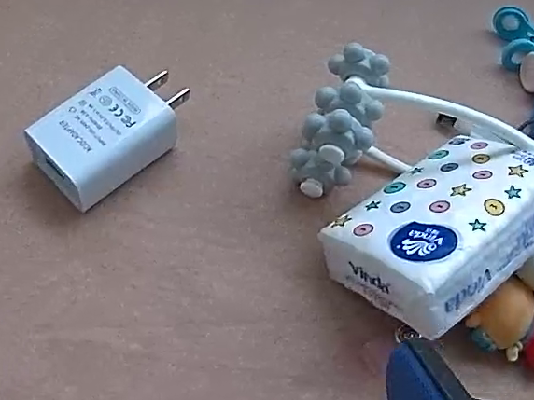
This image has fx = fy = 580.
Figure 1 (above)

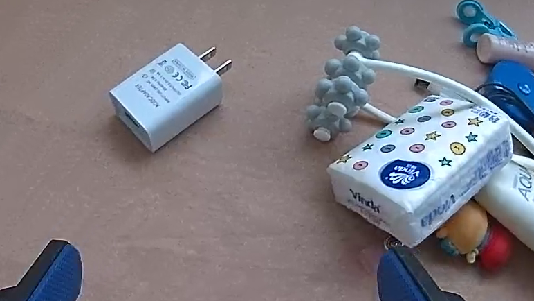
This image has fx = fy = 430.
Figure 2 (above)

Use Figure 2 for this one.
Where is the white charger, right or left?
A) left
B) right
A
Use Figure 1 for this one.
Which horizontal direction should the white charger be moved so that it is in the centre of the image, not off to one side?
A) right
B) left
A
